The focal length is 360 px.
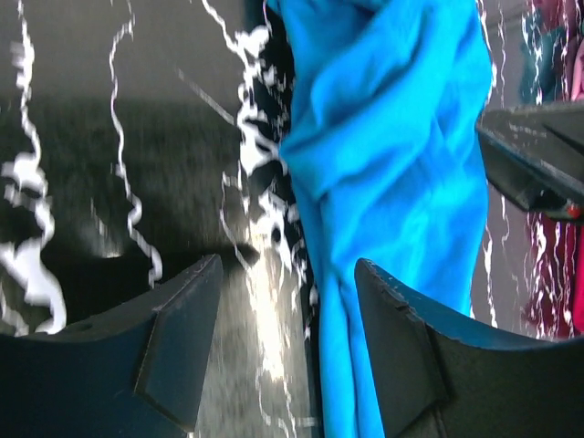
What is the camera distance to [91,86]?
0.416 ft

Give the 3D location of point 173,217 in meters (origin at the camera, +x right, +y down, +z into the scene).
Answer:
(-0.049, -0.002, 0.146)

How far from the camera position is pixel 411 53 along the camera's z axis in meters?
0.173

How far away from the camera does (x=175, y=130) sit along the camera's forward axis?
14.5 centimetres

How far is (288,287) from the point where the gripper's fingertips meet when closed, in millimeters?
36

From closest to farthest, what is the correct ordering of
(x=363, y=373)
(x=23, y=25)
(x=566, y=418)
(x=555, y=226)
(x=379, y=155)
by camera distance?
(x=566, y=418) < (x=23, y=25) < (x=379, y=155) < (x=363, y=373) < (x=555, y=226)

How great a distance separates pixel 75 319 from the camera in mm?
125

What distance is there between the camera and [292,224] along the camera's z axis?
18.2cm

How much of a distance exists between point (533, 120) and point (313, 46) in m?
0.137

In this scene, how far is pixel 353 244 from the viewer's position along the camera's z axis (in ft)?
0.554

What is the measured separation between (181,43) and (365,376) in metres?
0.186

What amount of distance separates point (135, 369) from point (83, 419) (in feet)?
0.041

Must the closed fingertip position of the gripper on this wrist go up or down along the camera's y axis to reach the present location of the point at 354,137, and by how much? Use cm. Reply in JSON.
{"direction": "up", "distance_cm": 5.7}

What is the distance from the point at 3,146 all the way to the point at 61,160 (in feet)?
0.052

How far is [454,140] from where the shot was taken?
205 millimetres

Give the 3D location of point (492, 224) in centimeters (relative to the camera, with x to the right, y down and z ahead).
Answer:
(17.8, 0.2, 31.7)

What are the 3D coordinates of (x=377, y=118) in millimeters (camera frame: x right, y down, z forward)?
(38, -47, 160)

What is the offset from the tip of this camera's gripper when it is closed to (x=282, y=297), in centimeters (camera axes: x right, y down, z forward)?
(-0.4, 1.8, 3.0)

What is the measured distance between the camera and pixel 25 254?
0.116 metres

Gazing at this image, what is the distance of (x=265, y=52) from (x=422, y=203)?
0.349 ft

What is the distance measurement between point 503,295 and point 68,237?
1.162ft

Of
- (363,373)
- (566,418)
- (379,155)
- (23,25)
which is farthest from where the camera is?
(363,373)

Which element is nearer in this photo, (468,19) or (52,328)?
(52,328)

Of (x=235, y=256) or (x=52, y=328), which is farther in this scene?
(x=235, y=256)

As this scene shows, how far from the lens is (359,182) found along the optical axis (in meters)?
0.161

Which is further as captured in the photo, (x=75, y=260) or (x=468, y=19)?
(x=468, y=19)

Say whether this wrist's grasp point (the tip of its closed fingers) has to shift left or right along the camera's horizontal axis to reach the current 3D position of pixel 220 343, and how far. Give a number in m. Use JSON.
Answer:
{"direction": "left", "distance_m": 0.031}
